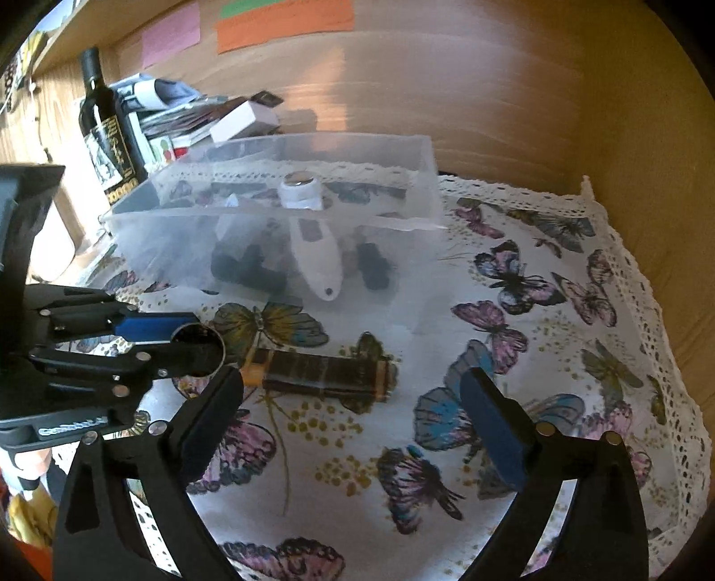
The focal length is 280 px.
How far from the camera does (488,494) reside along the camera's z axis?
0.089 meters

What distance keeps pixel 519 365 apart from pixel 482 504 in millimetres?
83

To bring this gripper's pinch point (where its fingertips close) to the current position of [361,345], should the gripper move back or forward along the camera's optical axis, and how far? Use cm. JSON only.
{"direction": "forward", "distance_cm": 2.4}

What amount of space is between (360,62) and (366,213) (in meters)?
0.216

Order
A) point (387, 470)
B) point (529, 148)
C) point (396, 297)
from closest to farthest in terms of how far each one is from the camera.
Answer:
point (387, 470), point (396, 297), point (529, 148)

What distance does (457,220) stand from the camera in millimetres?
239

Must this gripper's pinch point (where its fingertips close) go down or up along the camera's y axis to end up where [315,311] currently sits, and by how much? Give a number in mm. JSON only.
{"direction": "up", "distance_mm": 27}

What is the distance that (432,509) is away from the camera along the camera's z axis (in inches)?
3.58

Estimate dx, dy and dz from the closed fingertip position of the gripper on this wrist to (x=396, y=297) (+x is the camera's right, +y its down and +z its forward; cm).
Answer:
(2.4, -3.6, 2.1)

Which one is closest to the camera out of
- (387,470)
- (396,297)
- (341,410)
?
(387,470)

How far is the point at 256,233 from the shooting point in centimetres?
13.4

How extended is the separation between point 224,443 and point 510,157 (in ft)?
1.391

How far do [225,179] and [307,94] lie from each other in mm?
160

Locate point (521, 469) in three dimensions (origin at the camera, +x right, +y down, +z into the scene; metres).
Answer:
(0.046, 0.046, 0.053)

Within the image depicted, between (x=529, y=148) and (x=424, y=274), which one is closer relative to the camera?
(x=424, y=274)

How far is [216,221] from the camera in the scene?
0.430 ft

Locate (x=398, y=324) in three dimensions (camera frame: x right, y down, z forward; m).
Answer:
(0.028, 0.017, 0.162)

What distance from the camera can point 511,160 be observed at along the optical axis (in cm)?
29.6

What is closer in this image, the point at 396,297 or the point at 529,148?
the point at 396,297

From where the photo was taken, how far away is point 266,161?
284 mm

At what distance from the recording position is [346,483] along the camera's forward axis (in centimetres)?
10.4

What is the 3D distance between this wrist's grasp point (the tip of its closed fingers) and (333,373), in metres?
0.011

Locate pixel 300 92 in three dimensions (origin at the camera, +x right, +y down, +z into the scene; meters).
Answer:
(-0.069, -0.279, 0.296)

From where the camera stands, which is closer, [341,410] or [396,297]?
[341,410]

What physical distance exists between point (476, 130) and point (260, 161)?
275 mm

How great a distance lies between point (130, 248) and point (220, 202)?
142mm

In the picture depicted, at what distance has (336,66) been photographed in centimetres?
26.2
